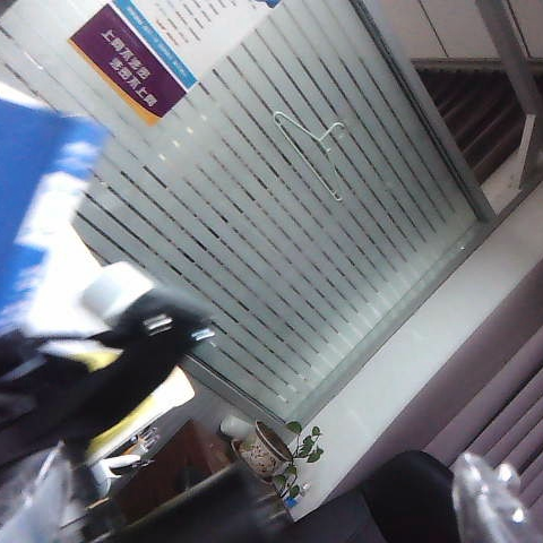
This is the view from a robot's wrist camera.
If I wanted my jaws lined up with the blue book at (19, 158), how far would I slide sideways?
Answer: 135 mm left
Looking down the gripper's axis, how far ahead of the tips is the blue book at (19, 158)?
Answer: 181 mm
